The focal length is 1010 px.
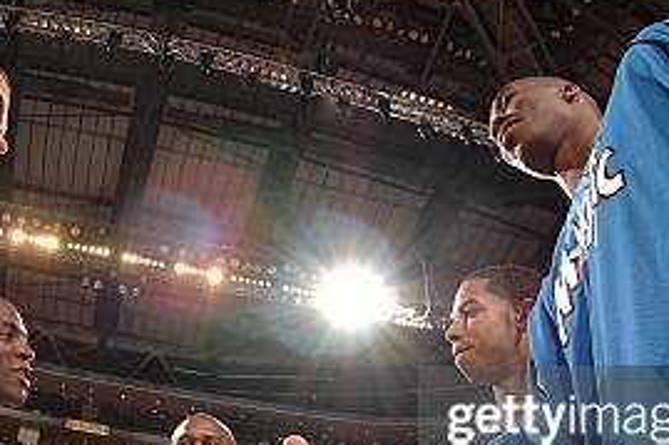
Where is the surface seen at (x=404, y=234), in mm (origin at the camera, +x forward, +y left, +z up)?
(15353, -1046, -196)

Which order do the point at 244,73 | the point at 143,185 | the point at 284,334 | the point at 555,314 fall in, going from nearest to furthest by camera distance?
1. the point at 555,314
2. the point at 244,73
3. the point at 143,185
4. the point at 284,334

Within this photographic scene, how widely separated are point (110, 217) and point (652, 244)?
1397cm

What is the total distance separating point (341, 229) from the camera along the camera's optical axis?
15.2 meters

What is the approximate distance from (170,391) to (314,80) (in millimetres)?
6510

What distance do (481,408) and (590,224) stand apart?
1.63 ft

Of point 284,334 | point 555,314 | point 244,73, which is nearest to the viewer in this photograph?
point 555,314

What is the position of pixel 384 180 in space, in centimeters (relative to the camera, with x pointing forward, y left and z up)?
(1450, -70, 60)

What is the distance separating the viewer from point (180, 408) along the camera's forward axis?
1689cm

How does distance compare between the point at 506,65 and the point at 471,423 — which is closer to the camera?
the point at 471,423

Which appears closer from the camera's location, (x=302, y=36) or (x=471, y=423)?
(x=471, y=423)

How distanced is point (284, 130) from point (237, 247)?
2.34 metres

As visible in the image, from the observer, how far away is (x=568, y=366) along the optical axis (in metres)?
1.75

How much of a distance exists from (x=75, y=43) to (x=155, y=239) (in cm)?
370

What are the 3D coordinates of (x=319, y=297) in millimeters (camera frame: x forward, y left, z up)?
(15214, 235, -1136)

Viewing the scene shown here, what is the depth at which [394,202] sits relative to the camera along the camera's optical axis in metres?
14.9

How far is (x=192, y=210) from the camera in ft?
48.6

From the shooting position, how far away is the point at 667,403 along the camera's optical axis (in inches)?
54.6

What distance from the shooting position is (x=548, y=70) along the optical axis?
12607 mm

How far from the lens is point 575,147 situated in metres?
2.39

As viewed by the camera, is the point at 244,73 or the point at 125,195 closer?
the point at 244,73

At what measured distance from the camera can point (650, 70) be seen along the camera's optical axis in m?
1.62

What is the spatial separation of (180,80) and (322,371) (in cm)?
718
